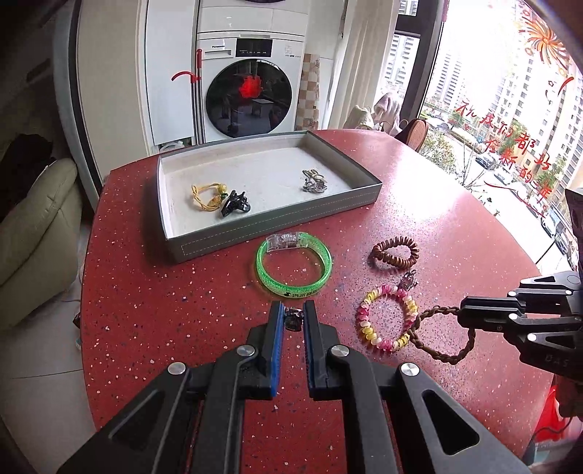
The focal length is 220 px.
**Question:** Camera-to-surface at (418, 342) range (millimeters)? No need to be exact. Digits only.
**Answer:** 167

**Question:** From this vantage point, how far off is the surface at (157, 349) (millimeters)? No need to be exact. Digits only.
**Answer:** 154

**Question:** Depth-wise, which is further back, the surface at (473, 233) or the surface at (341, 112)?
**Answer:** surface at (341, 112)

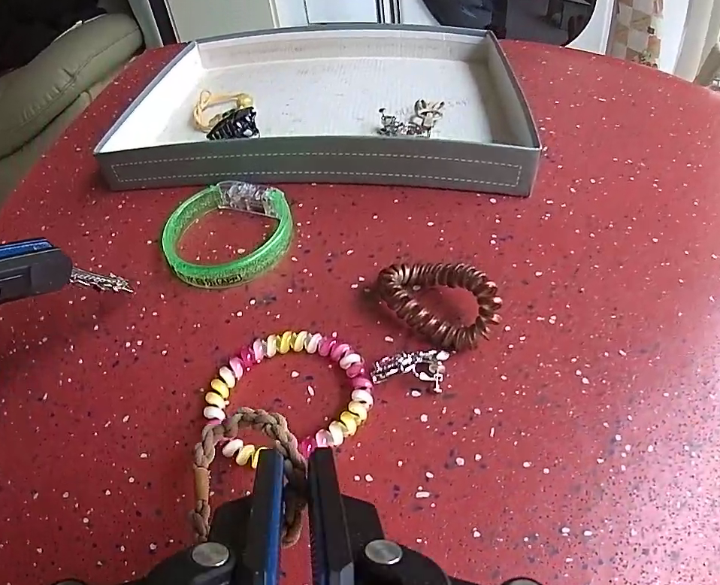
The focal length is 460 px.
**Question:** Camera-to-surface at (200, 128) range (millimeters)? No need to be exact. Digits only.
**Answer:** 336

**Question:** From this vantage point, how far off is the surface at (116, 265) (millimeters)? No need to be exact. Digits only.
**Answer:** 251

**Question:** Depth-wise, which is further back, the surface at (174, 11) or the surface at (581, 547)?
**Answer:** surface at (174, 11)

